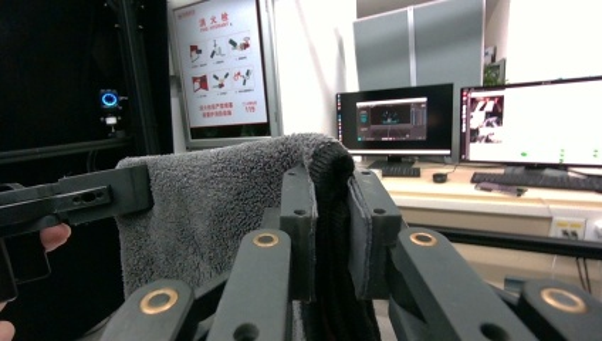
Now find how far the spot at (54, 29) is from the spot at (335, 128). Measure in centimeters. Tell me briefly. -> The real-world distance between the spot at (335, 128) and the spot at (54, 29) is approximately 138cm.
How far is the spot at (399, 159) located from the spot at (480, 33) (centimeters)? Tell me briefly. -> The estimated distance from the spot at (480, 33) to the spot at (399, 159) is 75cm.
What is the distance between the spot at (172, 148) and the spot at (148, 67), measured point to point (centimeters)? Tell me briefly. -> The distance of the spot at (172, 148) from the spot at (148, 67) is about 39cm.
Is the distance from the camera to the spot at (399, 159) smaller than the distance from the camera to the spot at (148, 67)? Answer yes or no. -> no
